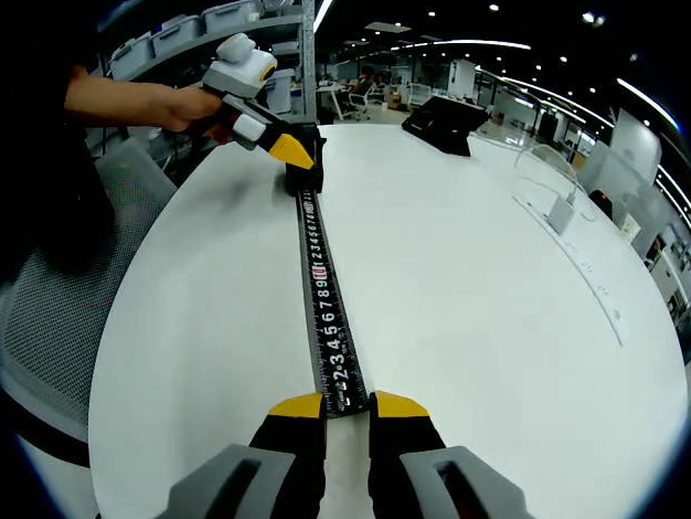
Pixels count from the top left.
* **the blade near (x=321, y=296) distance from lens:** 15.7 centimeters
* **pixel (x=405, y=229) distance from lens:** 23.3 centimeters
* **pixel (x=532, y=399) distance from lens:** 10.5 centimeters
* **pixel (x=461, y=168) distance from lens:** 38.0 centimeters
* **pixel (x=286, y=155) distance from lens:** 22.7 centimeters
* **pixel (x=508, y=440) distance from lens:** 8.9 centimeters
